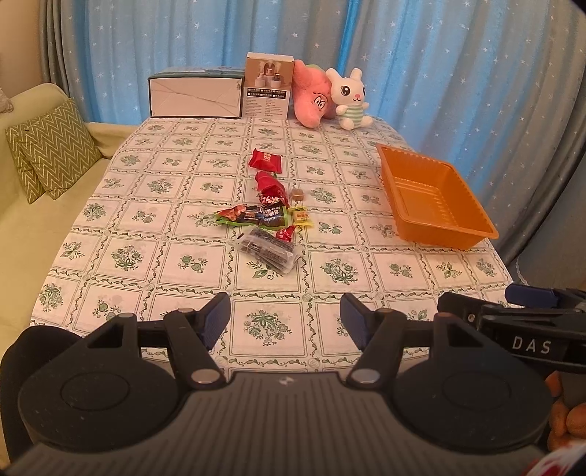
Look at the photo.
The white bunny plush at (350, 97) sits 27 inches from the camera.
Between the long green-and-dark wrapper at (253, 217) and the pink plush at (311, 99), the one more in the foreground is the long green-and-dark wrapper.
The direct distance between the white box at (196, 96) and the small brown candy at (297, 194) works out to 18 inches.
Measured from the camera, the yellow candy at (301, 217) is 17 inches away.
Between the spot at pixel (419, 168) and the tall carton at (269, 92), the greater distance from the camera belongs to the tall carton at (269, 92).
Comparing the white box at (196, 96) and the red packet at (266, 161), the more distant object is the white box.
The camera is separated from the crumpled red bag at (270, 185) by 17 inches.
